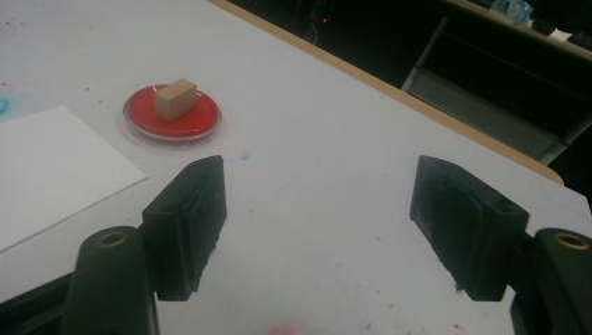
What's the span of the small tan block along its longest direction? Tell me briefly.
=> The span of the small tan block along its longest direction is 3.7 centimeters.
